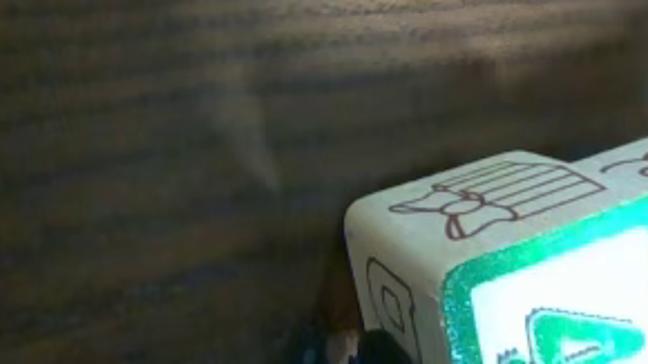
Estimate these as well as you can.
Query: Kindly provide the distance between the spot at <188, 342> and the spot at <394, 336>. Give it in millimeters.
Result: 25mm.
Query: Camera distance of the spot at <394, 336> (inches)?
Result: 3.5in.
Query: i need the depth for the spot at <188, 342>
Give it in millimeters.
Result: 93mm.
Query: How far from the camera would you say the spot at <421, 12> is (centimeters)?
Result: 10.5cm.
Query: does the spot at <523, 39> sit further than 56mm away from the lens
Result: Yes.
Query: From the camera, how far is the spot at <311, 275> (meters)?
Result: 0.100m.
